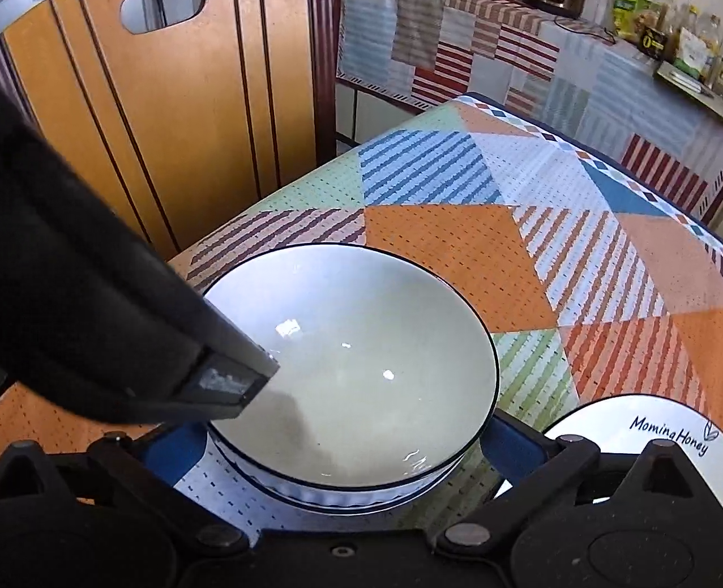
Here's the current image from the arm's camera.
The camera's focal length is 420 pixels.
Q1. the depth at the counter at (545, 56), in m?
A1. Roughly 0.965 metres from the viewpoint.

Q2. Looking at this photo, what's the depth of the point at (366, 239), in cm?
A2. It's roughly 31.0 centimetres from the lens.

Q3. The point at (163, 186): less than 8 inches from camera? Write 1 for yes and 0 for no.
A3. 0

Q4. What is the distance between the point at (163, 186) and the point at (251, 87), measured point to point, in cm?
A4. Roughly 15.9 centimetres.

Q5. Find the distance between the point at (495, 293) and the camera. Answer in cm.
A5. 28.4 centimetres.

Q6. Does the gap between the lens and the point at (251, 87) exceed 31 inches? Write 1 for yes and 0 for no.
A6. 0

